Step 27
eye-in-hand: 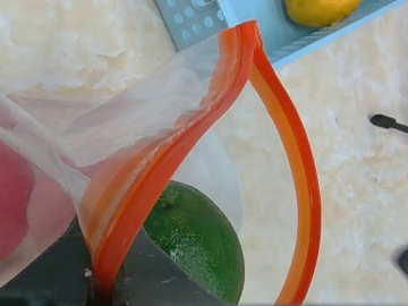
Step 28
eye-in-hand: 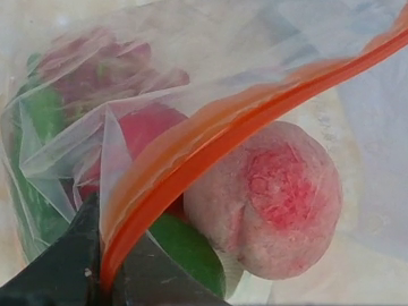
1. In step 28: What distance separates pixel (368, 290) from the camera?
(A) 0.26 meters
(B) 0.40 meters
B
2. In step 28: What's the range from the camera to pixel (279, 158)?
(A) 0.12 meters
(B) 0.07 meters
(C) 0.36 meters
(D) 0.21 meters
D
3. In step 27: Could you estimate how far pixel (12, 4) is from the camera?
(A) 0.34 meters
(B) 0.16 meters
A
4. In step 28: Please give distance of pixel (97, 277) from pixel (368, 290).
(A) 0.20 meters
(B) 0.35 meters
B
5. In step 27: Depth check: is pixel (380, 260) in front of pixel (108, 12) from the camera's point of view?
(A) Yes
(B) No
B
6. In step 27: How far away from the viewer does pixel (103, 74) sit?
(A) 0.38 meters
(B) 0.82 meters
A
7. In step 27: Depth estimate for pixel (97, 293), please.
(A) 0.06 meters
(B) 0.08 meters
B
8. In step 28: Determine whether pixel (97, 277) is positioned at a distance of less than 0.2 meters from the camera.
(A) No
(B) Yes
B
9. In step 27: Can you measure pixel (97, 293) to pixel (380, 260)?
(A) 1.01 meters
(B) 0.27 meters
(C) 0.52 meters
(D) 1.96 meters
C
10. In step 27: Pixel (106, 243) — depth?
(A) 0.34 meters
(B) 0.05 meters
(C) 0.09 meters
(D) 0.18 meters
C
